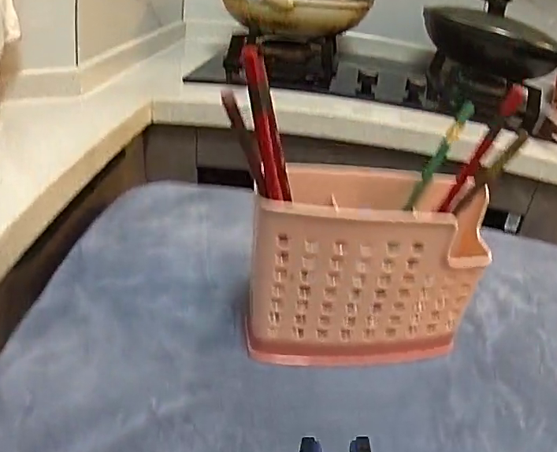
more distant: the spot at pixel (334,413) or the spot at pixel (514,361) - the spot at pixel (514,361)
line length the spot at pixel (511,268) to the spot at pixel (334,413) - 0.32 metres
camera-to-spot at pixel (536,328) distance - 0.44 metres
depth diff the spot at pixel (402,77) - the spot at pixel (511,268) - 0.50 metres
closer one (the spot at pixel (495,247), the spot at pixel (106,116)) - the spot at pixel (495,247)
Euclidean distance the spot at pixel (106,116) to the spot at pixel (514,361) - 0.64 metres
